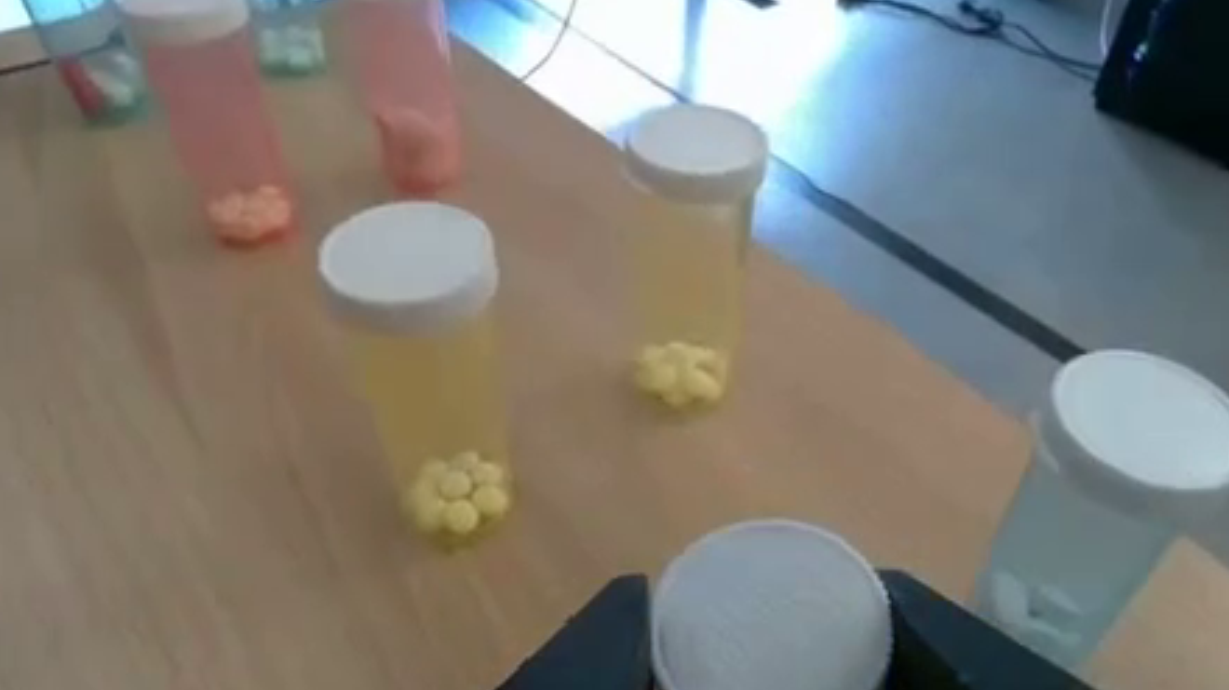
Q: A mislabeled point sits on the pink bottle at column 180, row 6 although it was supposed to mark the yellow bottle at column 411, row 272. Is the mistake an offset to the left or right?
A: left
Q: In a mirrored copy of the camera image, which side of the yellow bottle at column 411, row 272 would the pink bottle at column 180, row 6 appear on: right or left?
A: right
